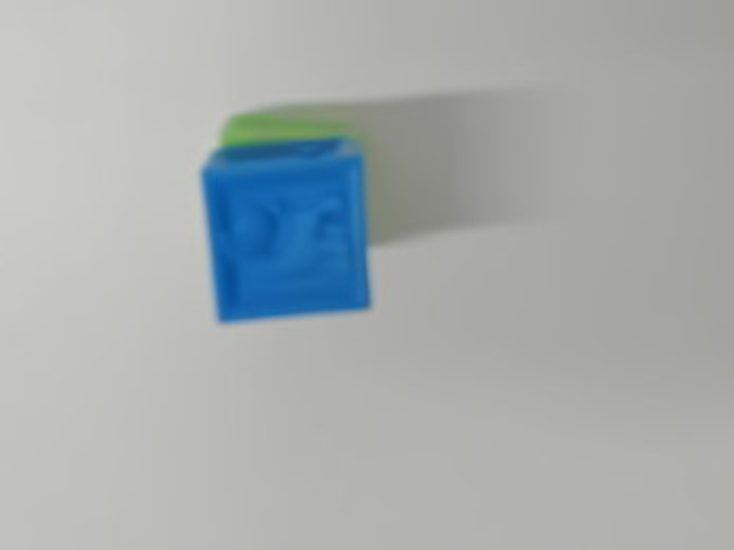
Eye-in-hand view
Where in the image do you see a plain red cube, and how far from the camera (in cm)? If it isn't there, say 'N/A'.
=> N/A
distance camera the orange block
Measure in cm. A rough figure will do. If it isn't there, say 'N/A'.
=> N/A
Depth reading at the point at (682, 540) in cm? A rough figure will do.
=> 51
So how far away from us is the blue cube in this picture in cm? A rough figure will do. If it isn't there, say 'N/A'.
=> 36
